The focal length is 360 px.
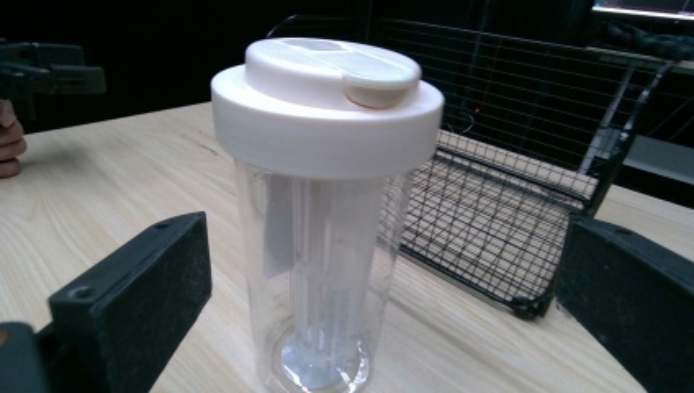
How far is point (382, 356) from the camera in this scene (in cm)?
22.5

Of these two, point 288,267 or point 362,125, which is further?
point 288,267

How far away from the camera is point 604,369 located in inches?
9.01

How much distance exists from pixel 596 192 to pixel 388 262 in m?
0.136

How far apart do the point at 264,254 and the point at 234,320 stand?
127 mm

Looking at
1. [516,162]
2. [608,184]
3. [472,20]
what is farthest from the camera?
[472,20]

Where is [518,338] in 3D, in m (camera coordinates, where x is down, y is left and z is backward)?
(0.098, -0.119, -0.245)

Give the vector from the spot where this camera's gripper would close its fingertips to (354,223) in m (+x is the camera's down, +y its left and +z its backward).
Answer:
(0.003, 0.006, -0.014)

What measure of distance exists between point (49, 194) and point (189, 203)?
0.443 ft

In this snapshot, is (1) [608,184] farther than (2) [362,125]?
Yes

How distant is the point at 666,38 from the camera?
1177 millimetres

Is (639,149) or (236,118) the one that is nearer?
(236,118)

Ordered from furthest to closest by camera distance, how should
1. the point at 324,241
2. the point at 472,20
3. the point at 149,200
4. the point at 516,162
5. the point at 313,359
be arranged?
1. the point at 472,20
2. the point at 516,162
3. the point at 149,200
4. the point at 313,359
5. the point at 324,241

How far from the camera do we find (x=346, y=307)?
0.484ft

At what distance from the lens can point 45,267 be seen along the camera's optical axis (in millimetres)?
264

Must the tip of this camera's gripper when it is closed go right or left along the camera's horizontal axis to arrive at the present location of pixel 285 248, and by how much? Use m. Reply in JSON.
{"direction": "left", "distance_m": 0.031}

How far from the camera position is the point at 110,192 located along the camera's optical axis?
35.8cm

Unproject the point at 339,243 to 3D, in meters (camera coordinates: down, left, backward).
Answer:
(0.017, 0.002, -0.129)

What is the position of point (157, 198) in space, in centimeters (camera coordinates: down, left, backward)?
(0.3, 18.8, -35.4)

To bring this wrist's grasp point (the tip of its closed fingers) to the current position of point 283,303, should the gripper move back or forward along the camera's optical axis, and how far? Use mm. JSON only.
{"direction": "forward", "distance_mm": 35}

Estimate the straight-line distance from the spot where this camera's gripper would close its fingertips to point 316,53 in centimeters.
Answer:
6.2

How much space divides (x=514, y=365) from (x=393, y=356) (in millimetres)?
78

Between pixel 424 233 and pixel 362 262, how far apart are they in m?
0.213

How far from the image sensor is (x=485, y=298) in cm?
27.4

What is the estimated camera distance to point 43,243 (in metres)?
0.286

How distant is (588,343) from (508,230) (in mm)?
129

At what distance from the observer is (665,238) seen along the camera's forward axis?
370 millimetres
